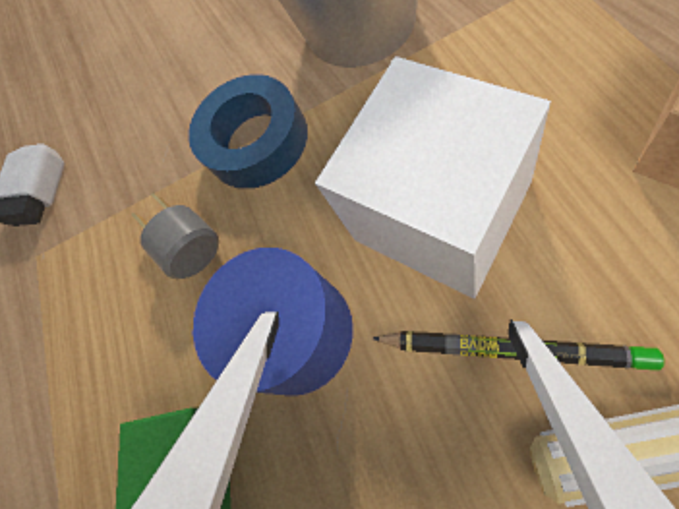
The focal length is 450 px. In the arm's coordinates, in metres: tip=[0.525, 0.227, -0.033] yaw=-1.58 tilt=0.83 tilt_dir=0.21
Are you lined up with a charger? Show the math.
Charger: pixel (178, 240)
Spot straight below the gripper: (407, 337)
Offset right in the picture ≈ -0.092 m
Offset up in the picture ≈ 0.036 m
Picture right, in the arm's axes = (cos(yaw), sin(yaw)) = (cos(-1.58), sin(-1.58)) = (-0.009, -1.000)
Picture up, in the arm's axes = (-sin(yaw), cos(yaw)) = (1.000, -0.009)
Move = offset right · picture right + offset up · picture up = -0.092 · (-0.009, -1.000) + 0.036 · (1.000, -0.009) = (0.037, 0.092) m
New position = tip + move = (0.525, 0.227) + (0.037, 0.092) = (0.562, 0.319) m
Distance to move = √(0.037² + 0.092²) = 0.099 m
Lined up (within 0.02 m)? 0.099 ≥ 0.02, so no
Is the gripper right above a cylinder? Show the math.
Cylinder: pixel (302, 320)
Spot straight below the gripper: (407, 337)
Offset right in the picture ≈ -0.030 m
Offset up in the picture ≈ 0.002 m
Picture right, in the arm's axes = (cos(yaw), sin(yaw)) = (cos(-1.58), sin(-1.58)) = (-0.009, -1.000)
Picture up, in the arm's axes = (-sin(yaw), cos(yaw)) = (1.000, -0.009)
Move = offset right · picture right + offset up · picture up = -0.030 · (-0.009, -1.000) + 0.002 · (1.000, -0.009) = (0.002, 0.030) m
New position = tip + move = (0.525, 0.227) + (0.002, 0.030) = (0.527, 0.257) m
Distance to move = √(0.002² + 0.030²) = 0.030 m
Lined up (within 0.02 m)? 0.030 ≥ 0.02, so no
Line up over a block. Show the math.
Block: pixel (436, 171)
Spot straight below the gripper: (407, 337)
Offset right in the picture ≈ 0.017 m
Offset up in the picture ≈ 0.043 m
Picture right, in the arm's axes = (cos(yaw), sin(yaw)) = (cos(-1.58), sin(-1.58)) = (-0.009, -1.000)
Picture up, in the arm's axes = (-sin(yaw), cos(yaw)) = (1.000, -0.009)
Move = offset right · picture right + offset up · picture up = 0.017 · (-0.009, -1.000) + 0.043 · (1.000, -0.009) = (0.043, -0.017) m
New position = tip + move = (0.525, 0.227) + (0.043, -0.017) = (0.568, 0.210) m
Distance to move = √(0.043² + (-0.017)²) = 0.046 m
Lined up before the move (within 0.02 m)? 0.046 ≥ 0.02, so no
